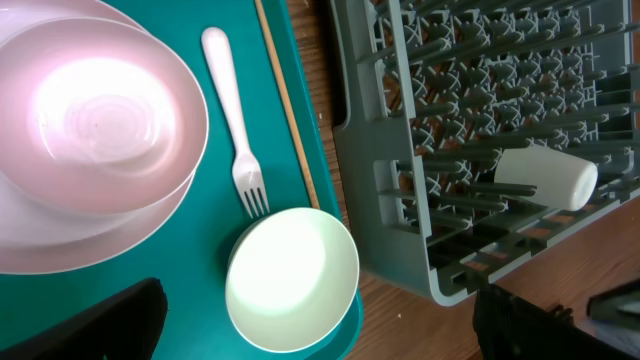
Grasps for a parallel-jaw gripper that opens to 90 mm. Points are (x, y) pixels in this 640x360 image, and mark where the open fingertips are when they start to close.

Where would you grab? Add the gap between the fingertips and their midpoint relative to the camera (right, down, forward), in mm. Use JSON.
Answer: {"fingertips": [[458, 26], [480, 62]], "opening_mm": 53, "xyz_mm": [176, -161, 381]}

